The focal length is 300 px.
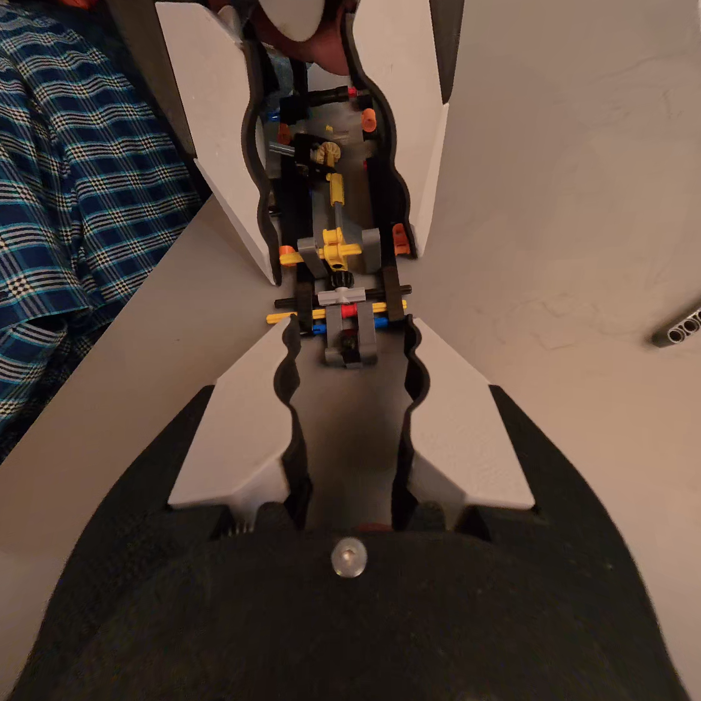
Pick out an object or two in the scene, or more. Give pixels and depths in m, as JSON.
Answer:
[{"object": "assembly", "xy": [335, 252], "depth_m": 0.144}]

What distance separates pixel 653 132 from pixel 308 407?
0.24 meters

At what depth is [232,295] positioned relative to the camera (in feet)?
0.56

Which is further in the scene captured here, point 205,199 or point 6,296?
point 205,199

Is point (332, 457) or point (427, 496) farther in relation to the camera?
point (332, 457)

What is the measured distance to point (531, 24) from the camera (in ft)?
0.62

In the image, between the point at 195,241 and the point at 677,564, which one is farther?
the point at 195,241

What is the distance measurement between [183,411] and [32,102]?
254 millimetres

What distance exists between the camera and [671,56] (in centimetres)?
17.3

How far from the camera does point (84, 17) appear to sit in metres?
0.22

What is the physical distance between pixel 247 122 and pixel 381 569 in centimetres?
14.1

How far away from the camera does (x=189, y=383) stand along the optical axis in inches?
6.34

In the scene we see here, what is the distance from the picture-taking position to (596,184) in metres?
0.16

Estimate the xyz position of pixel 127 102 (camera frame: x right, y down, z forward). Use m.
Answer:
(-0.152, -0.169, 0.206)

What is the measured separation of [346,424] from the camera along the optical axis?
0.485 ft

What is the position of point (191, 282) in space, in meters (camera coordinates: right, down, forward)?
(-0.092, -0.039, 0.175)

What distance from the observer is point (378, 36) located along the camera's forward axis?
0.10 m

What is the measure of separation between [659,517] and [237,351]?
0.671 feet
